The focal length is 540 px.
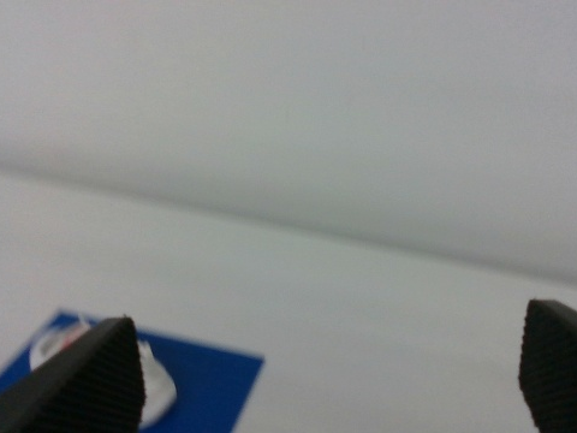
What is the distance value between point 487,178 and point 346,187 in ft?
0.519

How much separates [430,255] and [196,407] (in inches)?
13.98

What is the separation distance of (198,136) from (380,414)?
1.326ft

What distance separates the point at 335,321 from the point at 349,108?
23.8 cm

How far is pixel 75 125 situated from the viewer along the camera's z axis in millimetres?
718

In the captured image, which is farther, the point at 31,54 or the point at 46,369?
the point at 31,54

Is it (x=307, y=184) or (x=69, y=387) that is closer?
(x=69, y=387)

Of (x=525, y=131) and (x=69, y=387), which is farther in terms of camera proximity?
(x=525, y=131)

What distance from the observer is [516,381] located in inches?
17.52

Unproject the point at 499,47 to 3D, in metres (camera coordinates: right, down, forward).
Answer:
(0.203, -0.162, 0.519)

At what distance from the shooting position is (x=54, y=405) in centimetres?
8.7

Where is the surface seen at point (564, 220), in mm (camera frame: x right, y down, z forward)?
(301, 5, 587)

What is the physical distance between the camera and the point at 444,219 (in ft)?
2.064

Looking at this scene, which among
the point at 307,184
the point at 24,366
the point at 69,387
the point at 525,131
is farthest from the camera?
the point at 307,184

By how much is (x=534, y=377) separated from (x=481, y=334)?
1.337 ft

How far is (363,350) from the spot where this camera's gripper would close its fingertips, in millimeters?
364

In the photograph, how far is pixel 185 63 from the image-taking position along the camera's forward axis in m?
0.632

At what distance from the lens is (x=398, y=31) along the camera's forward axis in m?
0.540

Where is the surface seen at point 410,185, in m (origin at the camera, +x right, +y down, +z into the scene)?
(0.140, -0.035, 0.620)

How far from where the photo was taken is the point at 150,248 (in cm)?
57.9

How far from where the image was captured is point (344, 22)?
21.72 inches

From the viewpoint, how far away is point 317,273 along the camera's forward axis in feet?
1.833

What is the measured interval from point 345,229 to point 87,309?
31.7 centimetres

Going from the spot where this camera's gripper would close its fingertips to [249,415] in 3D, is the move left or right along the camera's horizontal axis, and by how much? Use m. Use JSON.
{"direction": "left", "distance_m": 0.040}

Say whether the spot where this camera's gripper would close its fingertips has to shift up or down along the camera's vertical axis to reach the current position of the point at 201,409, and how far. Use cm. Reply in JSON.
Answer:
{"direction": "down", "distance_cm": 11.0}

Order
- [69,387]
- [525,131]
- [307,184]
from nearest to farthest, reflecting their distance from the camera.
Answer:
[69,387]
[525,131]
[307,184]

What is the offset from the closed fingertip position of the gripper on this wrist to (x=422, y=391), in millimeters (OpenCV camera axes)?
(97, 108, 315)
